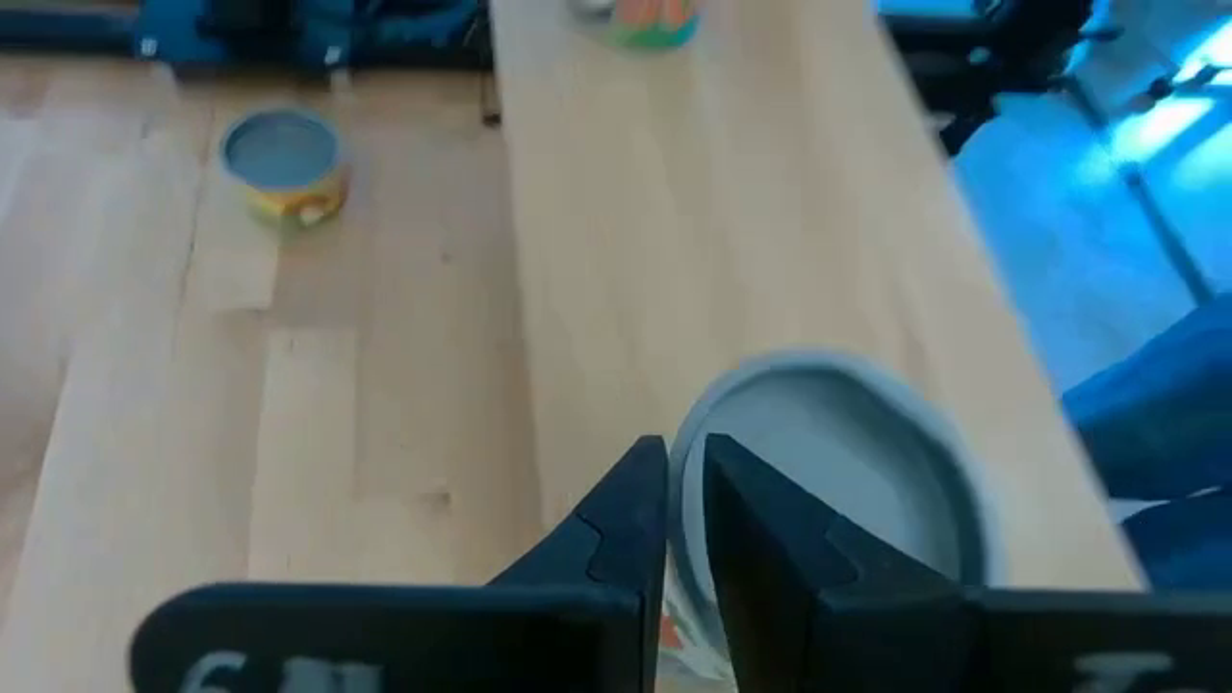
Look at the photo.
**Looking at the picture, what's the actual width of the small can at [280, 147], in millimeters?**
Something like 64 mm.

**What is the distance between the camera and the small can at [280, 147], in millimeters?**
It's 364 mm away.

